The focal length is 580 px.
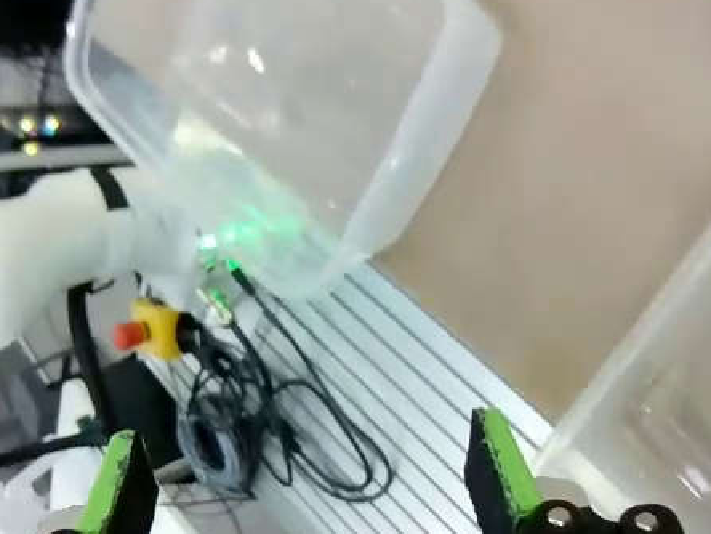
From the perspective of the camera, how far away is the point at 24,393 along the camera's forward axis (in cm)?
229.8

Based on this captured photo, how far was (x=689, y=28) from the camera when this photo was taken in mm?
261

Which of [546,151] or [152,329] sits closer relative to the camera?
[546,151]

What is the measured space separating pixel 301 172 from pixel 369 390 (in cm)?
28.1

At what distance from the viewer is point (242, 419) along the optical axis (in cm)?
71.6

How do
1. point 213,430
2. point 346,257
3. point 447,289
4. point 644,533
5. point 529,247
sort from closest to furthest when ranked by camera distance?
1. point 644,533
2. point 346,257
3. point 529,247
4. point 447,289
5. point 213,430

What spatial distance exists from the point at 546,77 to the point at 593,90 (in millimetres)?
29

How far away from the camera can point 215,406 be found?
740 millimetres

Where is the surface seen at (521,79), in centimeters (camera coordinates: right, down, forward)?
(10.0, -11.1, 32.7)

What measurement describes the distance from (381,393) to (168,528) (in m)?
0.384

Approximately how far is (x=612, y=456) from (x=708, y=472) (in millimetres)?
65

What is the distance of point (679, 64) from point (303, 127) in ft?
0.885

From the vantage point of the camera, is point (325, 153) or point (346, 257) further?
point (325, 153)

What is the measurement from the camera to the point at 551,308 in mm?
341

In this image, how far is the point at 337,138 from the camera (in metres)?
0.415

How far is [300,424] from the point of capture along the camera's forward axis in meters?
0.686

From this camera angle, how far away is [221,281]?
654 millimetres

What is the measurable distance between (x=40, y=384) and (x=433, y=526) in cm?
238.1

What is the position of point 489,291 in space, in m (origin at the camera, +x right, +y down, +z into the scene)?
(0.085, 0.015, 0.365)

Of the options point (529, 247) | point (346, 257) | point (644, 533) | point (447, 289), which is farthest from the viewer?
point (447, 289)

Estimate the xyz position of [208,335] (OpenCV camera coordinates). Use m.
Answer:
(-0.191, 0.090, 0.740)

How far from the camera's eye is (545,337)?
1.137 feet

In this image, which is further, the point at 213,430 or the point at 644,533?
the point at 213,430
